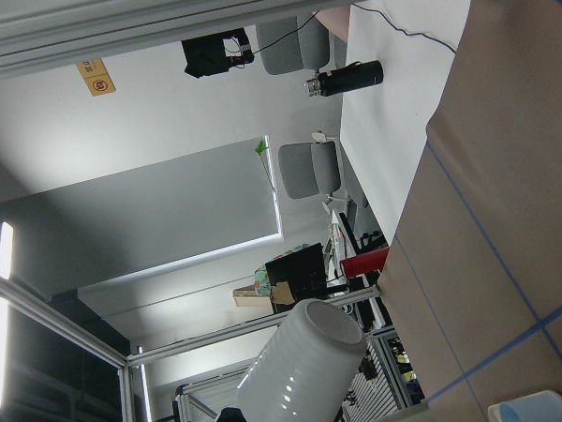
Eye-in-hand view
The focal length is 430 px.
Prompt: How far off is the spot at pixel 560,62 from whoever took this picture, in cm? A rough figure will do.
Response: 50

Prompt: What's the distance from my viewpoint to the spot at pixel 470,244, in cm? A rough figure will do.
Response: 82

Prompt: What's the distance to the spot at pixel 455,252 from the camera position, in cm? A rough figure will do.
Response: 89

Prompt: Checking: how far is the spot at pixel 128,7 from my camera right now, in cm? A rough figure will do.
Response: 47

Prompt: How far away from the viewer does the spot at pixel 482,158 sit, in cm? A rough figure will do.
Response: 71

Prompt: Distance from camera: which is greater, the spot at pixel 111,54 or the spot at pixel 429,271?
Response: spot at pixel 429,271

